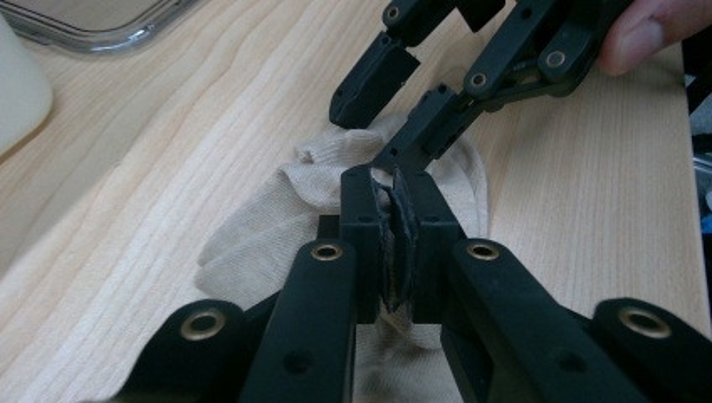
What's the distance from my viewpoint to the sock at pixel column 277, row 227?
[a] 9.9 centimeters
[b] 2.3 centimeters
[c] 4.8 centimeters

[a] 9.9 centimeters

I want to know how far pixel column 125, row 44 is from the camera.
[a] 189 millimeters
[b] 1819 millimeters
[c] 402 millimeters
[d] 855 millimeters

[a] 189 millimeters

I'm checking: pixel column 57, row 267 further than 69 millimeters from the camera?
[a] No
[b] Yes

[b] Yes

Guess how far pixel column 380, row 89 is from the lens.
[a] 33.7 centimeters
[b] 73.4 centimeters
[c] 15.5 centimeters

[c] 15.5 centimeters

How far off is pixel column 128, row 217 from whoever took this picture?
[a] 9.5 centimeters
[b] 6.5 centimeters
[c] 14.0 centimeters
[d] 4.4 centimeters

[c] 14.0 centimeters

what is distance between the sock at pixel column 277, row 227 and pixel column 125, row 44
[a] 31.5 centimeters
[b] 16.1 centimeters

[b] 16.1 centimeters

